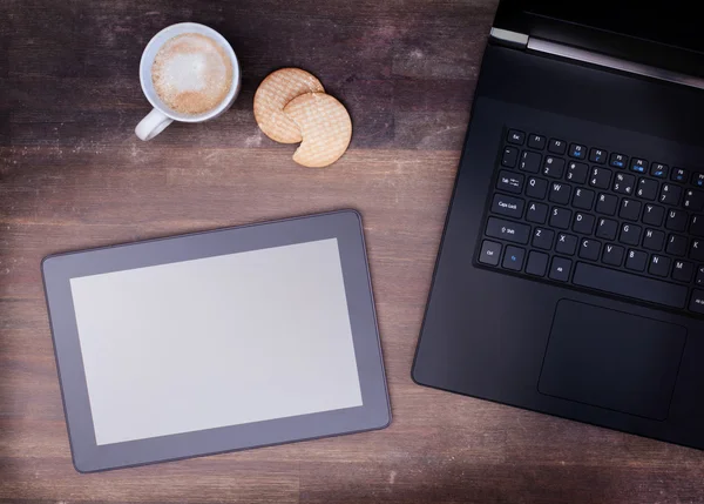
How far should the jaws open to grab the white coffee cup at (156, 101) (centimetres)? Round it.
8 centimetres.
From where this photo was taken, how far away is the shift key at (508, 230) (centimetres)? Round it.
80 centimetres.
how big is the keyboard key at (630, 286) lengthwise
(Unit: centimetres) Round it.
9 centimetres.
